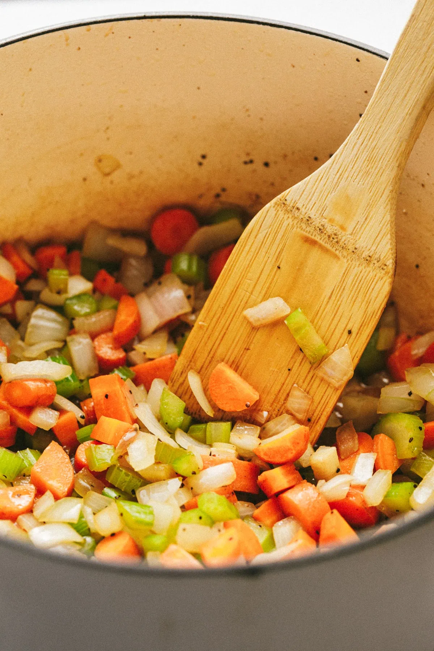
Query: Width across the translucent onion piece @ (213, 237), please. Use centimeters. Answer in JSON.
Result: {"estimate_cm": 1.2}
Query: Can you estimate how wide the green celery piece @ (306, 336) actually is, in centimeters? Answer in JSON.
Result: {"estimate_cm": 0.9}
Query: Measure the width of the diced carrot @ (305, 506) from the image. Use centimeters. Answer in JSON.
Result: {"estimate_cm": 1.6}
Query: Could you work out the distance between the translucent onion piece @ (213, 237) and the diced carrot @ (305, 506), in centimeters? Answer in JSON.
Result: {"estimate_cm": 15.9}
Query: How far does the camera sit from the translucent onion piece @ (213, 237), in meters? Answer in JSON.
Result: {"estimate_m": 0.456}
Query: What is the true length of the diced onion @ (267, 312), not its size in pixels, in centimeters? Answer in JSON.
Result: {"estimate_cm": 1.8}
